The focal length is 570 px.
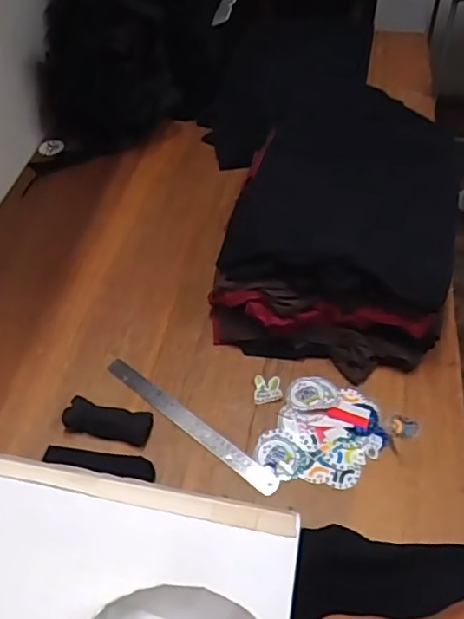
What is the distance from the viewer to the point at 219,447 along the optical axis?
80.7cm

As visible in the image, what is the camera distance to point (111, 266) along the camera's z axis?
3.411 ft

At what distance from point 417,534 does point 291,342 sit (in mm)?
320

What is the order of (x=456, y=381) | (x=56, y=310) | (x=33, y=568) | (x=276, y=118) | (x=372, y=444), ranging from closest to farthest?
(x=33, y=568)
(x=372, y=444)
(x=456, y=381)
(x=56, y=310)
(x=276, y=118)

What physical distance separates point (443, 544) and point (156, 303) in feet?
1.874

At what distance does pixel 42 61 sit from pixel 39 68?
19 mm

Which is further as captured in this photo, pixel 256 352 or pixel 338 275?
pixel 256 352

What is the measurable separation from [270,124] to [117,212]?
36.1 centimetres

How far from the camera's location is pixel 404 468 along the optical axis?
792mm

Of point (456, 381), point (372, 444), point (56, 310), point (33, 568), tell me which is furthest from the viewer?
point (56, 310)

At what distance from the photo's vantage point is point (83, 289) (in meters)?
1.008

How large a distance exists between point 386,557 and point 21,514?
416mm

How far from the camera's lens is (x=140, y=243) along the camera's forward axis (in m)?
1.075

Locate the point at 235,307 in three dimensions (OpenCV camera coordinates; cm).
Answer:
(0.5, -0.3, 88.3)

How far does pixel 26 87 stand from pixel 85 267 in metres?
0.509

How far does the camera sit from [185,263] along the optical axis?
103.1cm

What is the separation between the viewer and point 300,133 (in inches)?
46.43

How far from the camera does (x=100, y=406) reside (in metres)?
0.843

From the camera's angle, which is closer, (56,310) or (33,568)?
(33,568)

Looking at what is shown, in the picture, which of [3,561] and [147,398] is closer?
[3,561]

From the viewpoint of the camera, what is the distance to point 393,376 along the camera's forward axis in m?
0.881

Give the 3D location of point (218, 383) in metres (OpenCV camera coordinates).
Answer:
(-0.020, 0.115, 0.884)

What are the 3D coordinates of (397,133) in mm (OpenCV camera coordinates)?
(341, -364, 1198)
